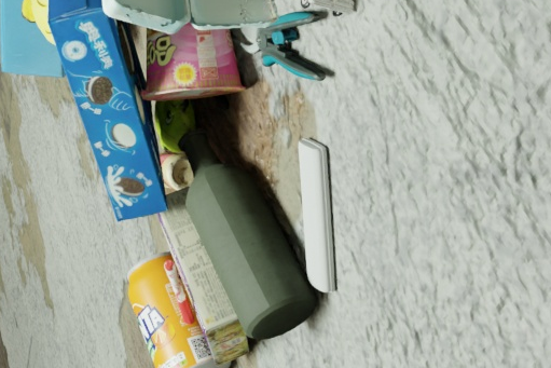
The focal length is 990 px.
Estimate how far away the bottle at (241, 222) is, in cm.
91.9
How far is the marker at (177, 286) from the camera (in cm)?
100.3
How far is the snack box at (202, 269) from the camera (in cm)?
100.2
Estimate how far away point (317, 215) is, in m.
0.827
